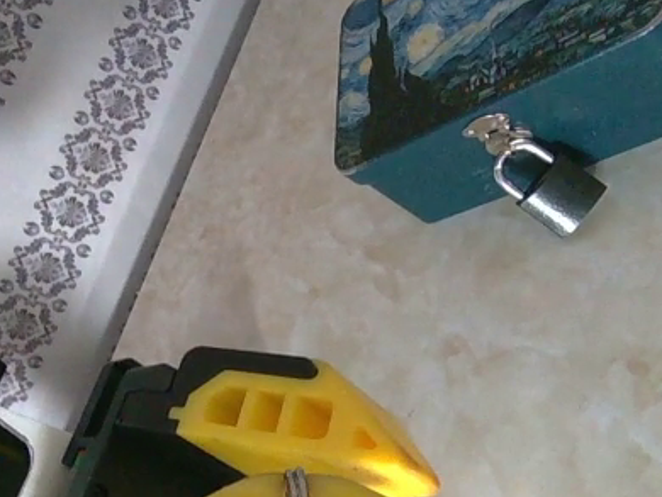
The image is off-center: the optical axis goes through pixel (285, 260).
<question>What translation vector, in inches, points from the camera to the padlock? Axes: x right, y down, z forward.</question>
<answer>(5.2, -1.3, 12.4)</answer>
